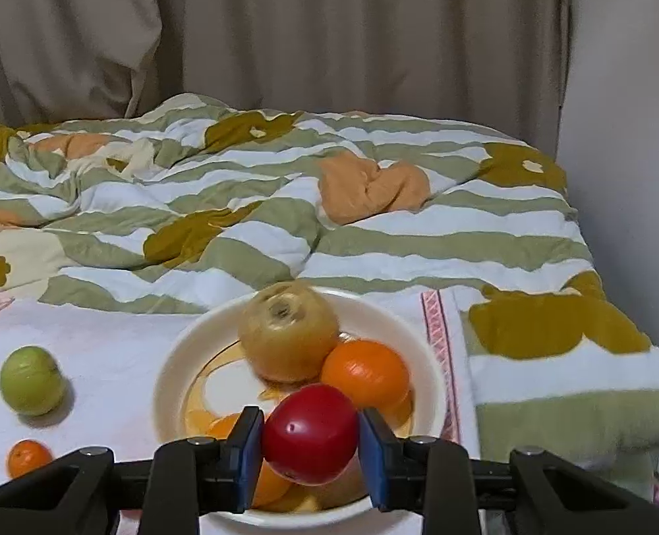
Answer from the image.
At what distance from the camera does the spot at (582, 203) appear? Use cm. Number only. 110.2
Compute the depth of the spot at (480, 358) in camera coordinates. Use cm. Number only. 52.7
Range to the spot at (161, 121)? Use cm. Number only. 121.8
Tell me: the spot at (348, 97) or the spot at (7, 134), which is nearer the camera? spot at (7, 134)
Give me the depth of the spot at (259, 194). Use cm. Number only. 92.3
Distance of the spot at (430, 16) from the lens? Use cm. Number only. 121.1
